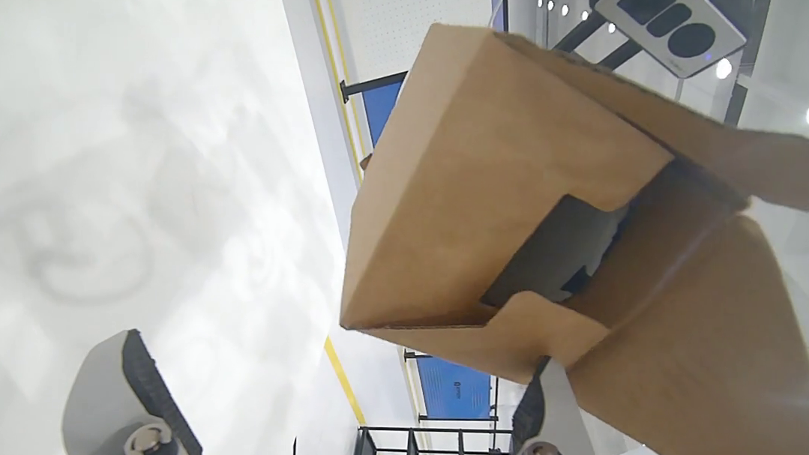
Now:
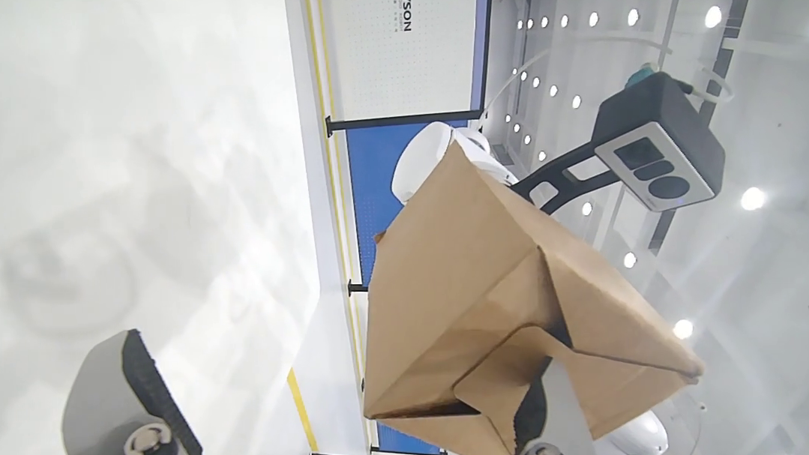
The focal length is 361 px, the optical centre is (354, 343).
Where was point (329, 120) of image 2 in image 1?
[344, 84]
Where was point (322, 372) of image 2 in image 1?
[362, 346]
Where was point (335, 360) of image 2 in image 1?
hidden
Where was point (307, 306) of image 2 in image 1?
[334, 281]
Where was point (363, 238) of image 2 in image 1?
hidden
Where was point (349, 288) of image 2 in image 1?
hidden
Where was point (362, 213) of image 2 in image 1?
hidden
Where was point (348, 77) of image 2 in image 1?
[358, 35]
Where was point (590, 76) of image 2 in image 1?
out of view
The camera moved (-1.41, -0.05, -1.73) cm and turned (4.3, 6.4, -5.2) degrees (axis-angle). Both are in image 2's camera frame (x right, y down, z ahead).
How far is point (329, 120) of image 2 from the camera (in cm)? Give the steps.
In image 1: (344, 84)
Lens distortion: small
With the camera's turn undone = (344, 84) rotated by (-4.3, -6.4, 5.2) degrees = (326, 120)
Parallax in x = 326 - 329 = -3 px, too small to triangulate
Depth ≈ 273.4 cm
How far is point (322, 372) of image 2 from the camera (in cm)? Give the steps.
In image 1: (362, 346)
Lens distortion: small
With the camera's turn undone = (362, 346) rotated by (-4.3, -6.4, 5.2) degrees = (320, 372)
Parallax in x = 320 - 322 = -2 px, too small to triangulate
Depth ≈ 283.8 cm
